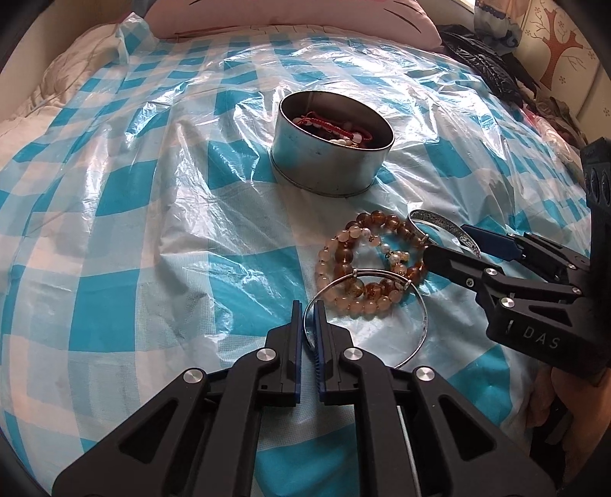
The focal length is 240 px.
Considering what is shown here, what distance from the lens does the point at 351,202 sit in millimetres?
184

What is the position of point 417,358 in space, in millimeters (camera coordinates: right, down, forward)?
(65, 62, 113)

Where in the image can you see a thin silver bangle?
[418, 306]

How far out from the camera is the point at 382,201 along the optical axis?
0.185 metres

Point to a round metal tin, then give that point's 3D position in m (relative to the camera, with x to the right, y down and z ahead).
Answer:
(332, 168), at (0.021, -0.057, 0.160)

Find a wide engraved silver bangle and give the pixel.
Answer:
(447, 223)

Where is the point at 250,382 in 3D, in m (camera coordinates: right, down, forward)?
(-0.016, 0.040, 0.062)

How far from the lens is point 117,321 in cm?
10.2

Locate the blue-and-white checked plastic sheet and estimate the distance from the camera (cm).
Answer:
(152, 229), 14.2 cm

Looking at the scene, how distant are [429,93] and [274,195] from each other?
326 mm

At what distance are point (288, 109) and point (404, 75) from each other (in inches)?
13.11

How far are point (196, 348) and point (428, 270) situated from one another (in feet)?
0.453

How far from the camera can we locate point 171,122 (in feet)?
0.638

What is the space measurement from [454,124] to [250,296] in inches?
12.69

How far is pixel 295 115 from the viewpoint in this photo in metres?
0.194

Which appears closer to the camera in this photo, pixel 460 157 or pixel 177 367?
pixel 177 367

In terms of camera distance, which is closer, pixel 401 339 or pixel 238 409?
pixel 238 409

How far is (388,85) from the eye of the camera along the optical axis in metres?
0.312

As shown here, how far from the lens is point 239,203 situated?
159mm

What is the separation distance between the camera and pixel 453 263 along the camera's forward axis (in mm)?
116

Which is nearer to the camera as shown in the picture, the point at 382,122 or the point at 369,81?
the point at 382,122
